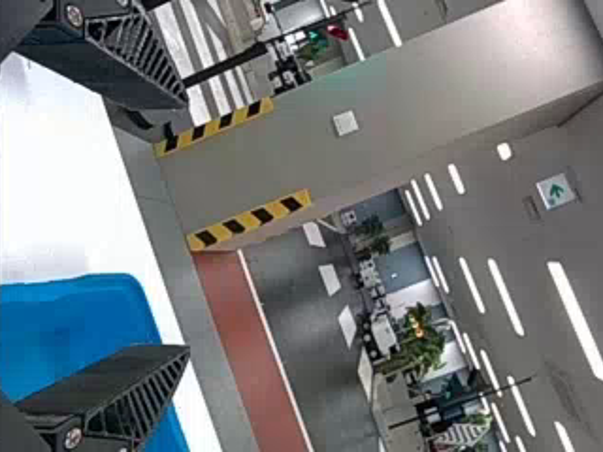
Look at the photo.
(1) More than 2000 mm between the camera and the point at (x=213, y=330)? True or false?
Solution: true
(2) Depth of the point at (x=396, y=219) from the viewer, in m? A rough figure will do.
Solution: 9.91 m
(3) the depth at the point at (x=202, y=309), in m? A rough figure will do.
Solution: 2.43 m
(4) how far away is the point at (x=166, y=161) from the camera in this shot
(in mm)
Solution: 2639 mm
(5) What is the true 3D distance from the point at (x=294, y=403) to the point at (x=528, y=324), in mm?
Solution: 3970 mm
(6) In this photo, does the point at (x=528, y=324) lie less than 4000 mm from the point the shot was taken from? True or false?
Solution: false
